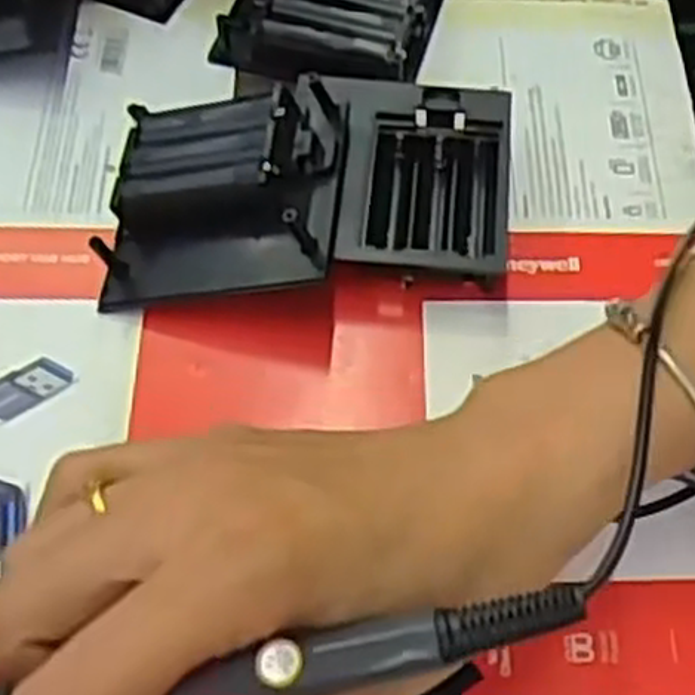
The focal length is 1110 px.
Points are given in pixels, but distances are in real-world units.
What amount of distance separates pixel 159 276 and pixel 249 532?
0.173 metres

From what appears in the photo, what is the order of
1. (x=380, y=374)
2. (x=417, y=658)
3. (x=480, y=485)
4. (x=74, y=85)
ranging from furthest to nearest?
(x=74, y=85) → (x=380, y=374) → (x=480, y=485) → (x=417, y=658)

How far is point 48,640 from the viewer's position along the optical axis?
0.816ft

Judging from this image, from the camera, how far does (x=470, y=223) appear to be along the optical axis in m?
0.400

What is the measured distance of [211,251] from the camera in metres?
0.386

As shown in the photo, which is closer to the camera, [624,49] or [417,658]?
[417,658]

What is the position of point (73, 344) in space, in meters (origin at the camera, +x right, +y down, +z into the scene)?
(-0.089, -0.001, 0.374)

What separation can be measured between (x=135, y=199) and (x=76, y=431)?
0.081 m

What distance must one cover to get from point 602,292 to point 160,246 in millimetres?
154

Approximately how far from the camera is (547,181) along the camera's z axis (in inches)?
16.00

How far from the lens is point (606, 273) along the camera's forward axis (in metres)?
0.388

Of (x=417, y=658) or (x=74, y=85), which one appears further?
(x=74, y=85)

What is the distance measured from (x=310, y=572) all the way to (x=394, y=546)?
23mm

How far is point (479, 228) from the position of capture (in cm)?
39.8

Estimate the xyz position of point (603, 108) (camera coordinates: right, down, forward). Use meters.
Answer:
(0.100, -0.094, 0.424)

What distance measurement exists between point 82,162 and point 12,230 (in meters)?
0.037

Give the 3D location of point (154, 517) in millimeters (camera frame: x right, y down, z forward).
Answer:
(-41, 37, 249)

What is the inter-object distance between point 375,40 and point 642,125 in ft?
0.356

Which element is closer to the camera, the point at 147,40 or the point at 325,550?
the point at 325,550

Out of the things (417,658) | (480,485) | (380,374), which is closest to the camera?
(417,658)

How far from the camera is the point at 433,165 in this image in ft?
1.327

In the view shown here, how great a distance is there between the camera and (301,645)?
0.772ft

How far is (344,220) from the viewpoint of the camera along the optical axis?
0.369 metres
